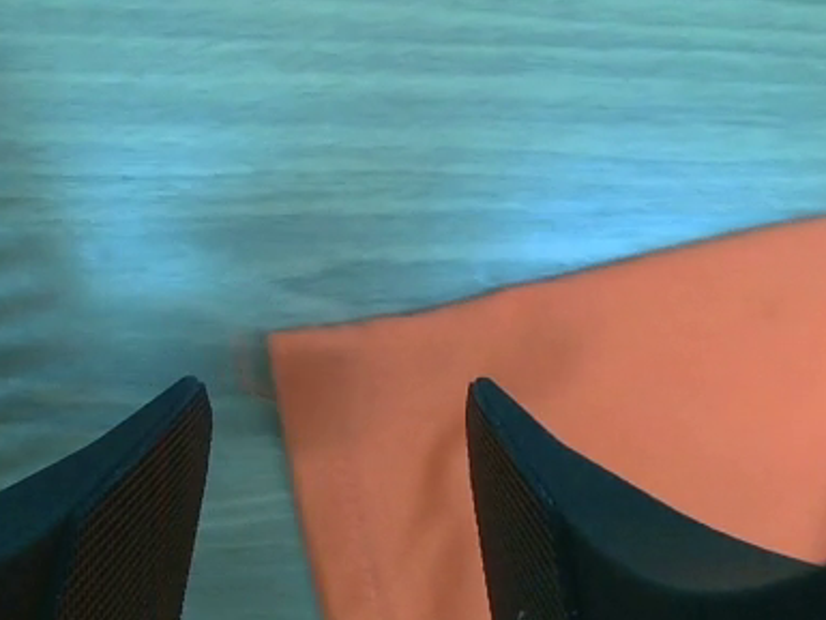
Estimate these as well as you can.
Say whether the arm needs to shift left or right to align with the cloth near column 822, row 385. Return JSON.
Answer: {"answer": "right"}
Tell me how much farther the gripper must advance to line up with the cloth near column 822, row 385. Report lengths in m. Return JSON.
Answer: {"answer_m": 0.037}
